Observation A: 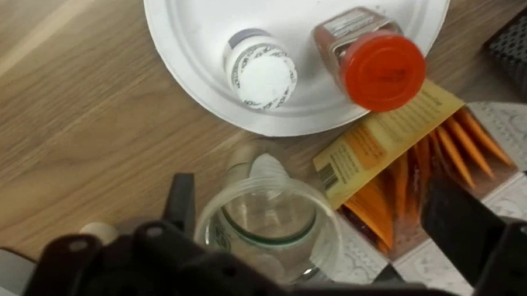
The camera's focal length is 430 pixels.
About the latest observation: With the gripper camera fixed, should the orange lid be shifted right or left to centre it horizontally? left
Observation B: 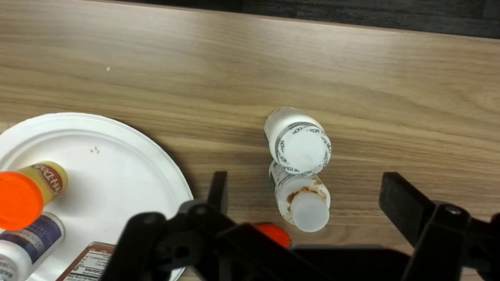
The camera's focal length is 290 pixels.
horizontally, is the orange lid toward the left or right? left
